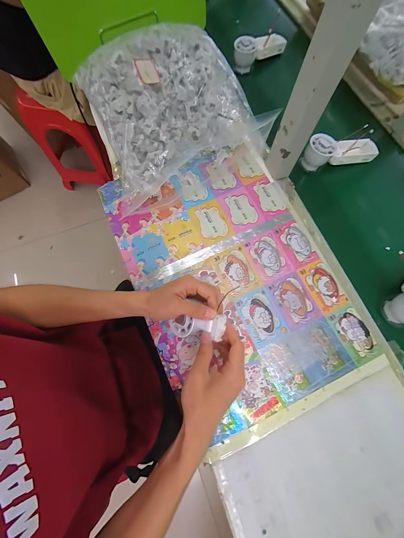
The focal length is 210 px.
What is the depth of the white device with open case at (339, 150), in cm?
46.3
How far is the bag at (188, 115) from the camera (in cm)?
43.4
